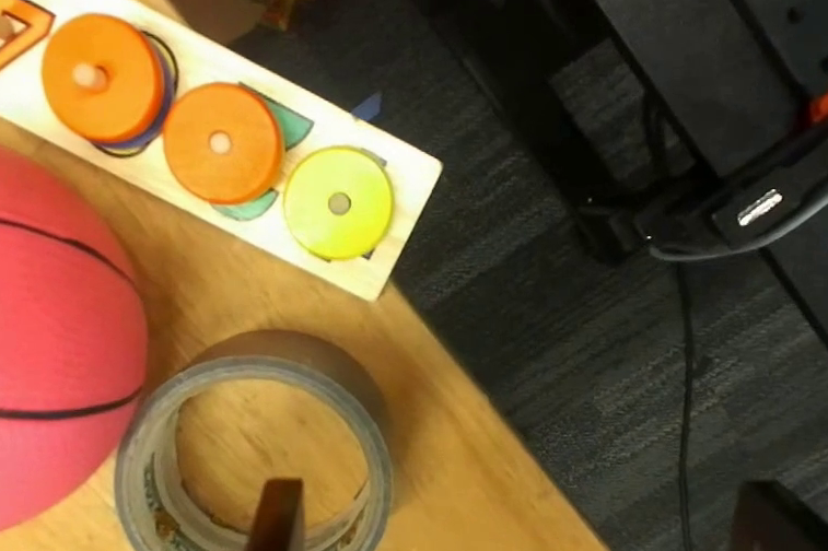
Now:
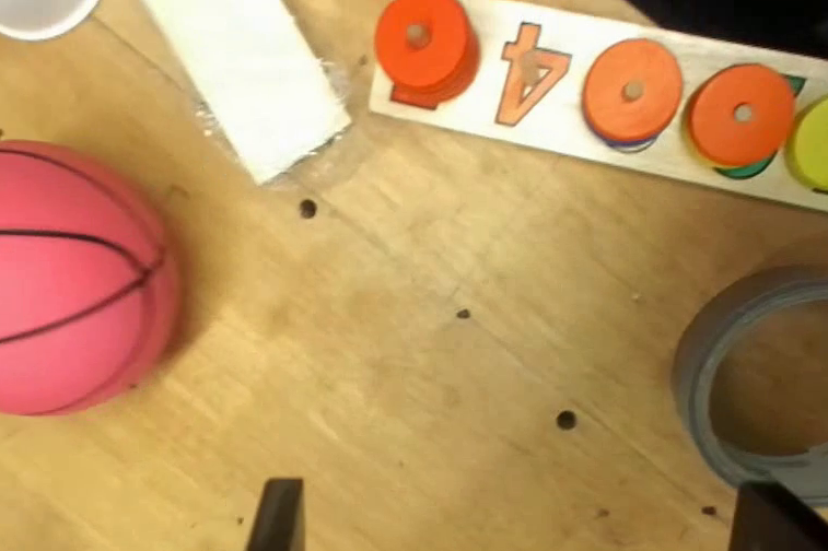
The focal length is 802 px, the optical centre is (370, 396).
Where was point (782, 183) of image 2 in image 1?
[279, 235]
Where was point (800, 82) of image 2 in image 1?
[307, 124]
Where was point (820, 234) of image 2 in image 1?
[325, 302]
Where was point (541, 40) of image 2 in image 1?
out of view
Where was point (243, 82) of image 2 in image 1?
out of view
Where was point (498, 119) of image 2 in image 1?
out of view
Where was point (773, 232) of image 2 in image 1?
[277, 288]
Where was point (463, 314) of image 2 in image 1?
out of view
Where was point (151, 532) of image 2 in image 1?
out of view
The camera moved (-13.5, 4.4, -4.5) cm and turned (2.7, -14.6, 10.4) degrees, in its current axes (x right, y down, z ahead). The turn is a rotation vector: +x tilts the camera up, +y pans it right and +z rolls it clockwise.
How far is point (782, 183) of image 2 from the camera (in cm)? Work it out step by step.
Match in image 1: (279, 235)
Lens distortion: small
Corrected for the turn = (279, 235) rotated by (-2.7, 14.6, -10.4) degrees = (459, 274)
Disparity in x = 459 - 782 = -323 px
Pixels from centre = 459 - 370 = 89 px
Depth = (focal length × move right - pixels from centre × move ahead) / disparity = (802 × (-13.5) - 89 × (-4.5)) / (-323) = (-10827 - (-400.5)) / (-323) = -10426.5 / (-323) = 32.3 cm
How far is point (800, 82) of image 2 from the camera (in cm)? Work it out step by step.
Match in image 1: (307, 124)
Lens distortion: small
Corrected for the turn = (307, 124) rotated by (-2.7, 14.6, -10.4) degrees = (467, 161)
Disparity in x = 467 - 800 = -333 px
Pixels from centre = 467 - 370 = 97 px
Depth = (focal length × move right - pixels from centre × move ahead) / disparity = (802 × (-13.5) - 97 × (-4.5)) / (-333) = (-10827 - (-436.5)) / (-333) = -10390.5 / (-333) = 31.2 cm
